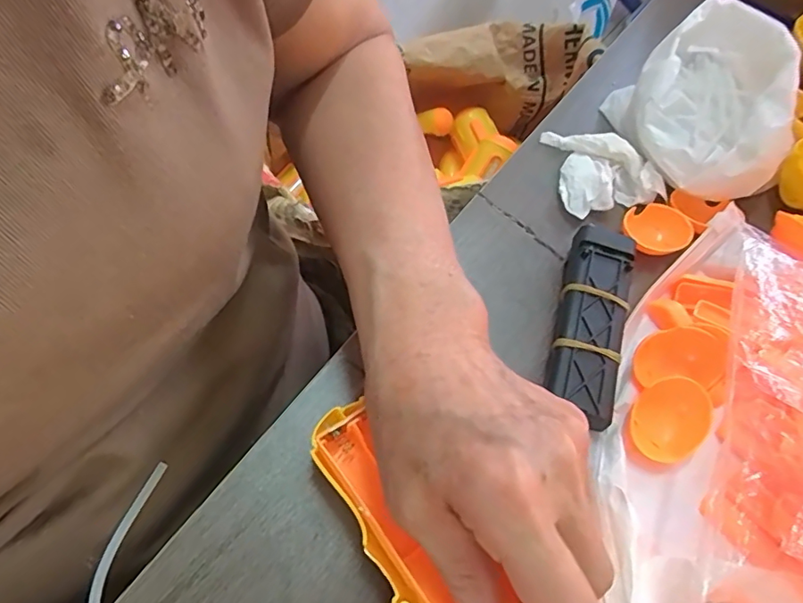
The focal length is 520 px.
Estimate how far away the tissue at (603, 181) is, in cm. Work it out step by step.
Edge pixels: (541, 134), (666, 198)
Real size ≈ 9.1 cm
Apparent size = √((666 - 541)² + (198 - 134)²) = 140 px
Depth = focal length · real size / apparent size = 520 · 9.1 / 140 = 33.8 cm
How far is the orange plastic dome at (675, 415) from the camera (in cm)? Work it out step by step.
Edge pixels: (670, 377), (670, 464)
Real size ≈ 4.2 cm
Apparent size = 464 - 377 = 87 px
Depth = focal length · real size / apparent size = 520 · 4.2 / 87 = 25.1 cm
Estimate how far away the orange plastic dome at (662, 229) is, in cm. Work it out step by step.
Edge pixels: (622, 228), (694, 228)
Real size ≈ 4.4 cm
Apparent size = 694 - 622 = 72 px
Depth = focal length · real size / apparent size = 520 · 4.4 / 72 = 31.8 cm
